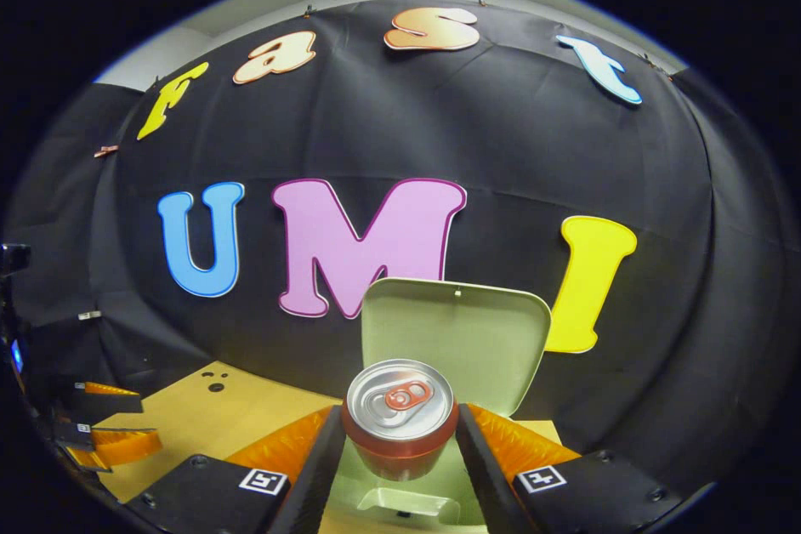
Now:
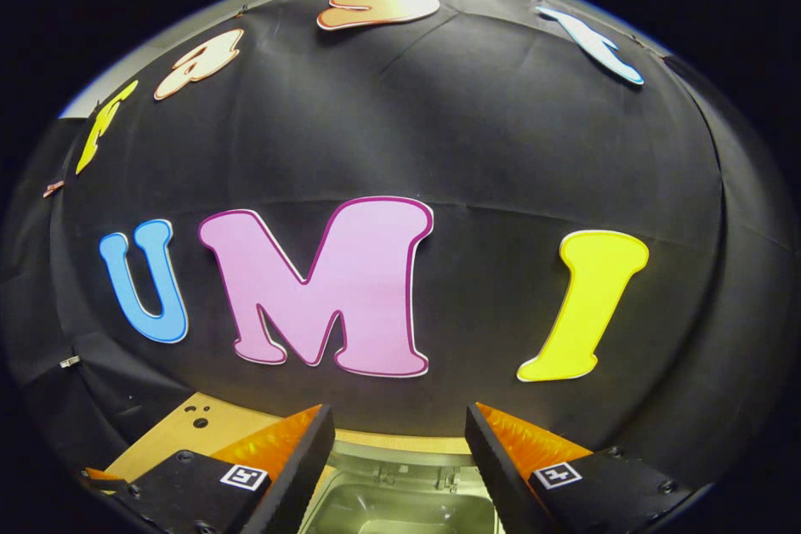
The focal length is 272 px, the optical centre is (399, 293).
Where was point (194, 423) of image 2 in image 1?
[209, 387]
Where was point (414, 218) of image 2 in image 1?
[452, 196]
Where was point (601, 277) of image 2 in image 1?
[596, 256]
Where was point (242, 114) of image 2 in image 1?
[322, 106]
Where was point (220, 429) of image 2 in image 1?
[236, 394]
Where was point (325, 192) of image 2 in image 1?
[383, 172]
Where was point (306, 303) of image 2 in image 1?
[357, 258]
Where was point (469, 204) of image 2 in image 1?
[493, 190]
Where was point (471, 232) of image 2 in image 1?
[494, 210]
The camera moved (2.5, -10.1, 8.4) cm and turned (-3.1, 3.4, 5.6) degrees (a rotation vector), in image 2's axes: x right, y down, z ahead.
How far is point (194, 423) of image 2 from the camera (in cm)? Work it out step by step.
Same point in image 1: (209, 387)
Lens distortion: too large to triangulate
Depth by eye ≈ 55.2 cm
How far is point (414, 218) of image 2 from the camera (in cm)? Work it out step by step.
Same point in image 1: (452, 196)
Lens distortion: too large to triangulate
Depth by eye ≈ 31.1 cm
